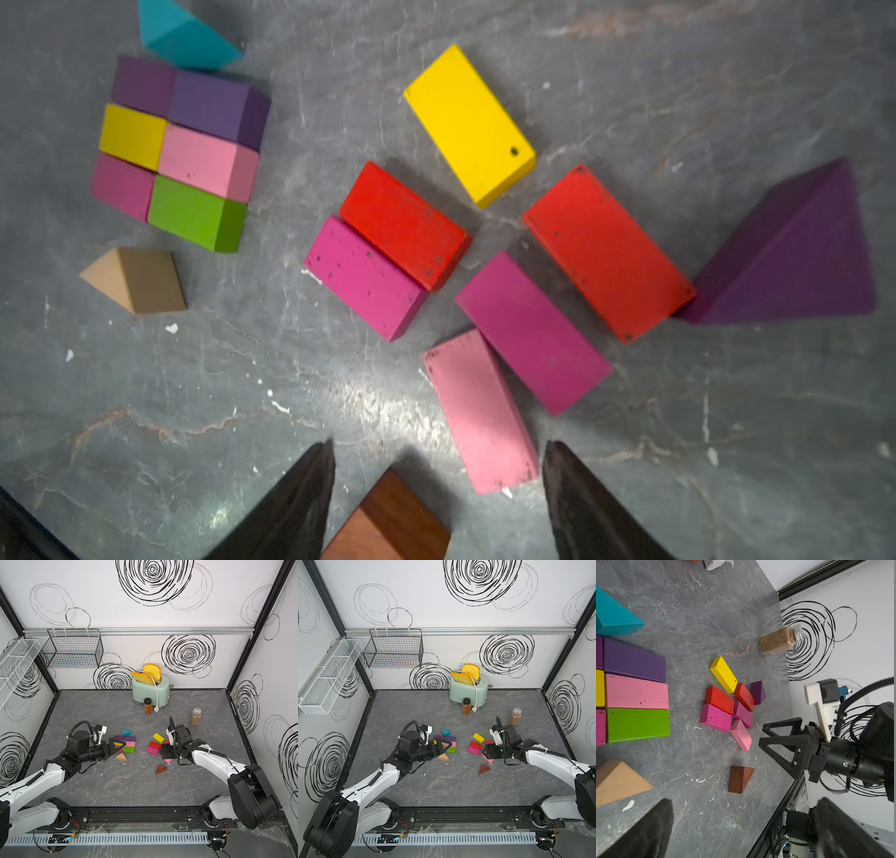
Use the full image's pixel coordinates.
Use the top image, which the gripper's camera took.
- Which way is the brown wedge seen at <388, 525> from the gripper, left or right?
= left
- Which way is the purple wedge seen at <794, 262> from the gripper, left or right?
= right
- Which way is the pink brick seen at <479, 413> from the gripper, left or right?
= right
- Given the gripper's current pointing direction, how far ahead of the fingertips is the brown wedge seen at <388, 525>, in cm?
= 1.5
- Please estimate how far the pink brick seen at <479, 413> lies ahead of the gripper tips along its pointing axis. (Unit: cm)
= 3.4
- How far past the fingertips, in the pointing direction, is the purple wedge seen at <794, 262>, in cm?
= 2.2
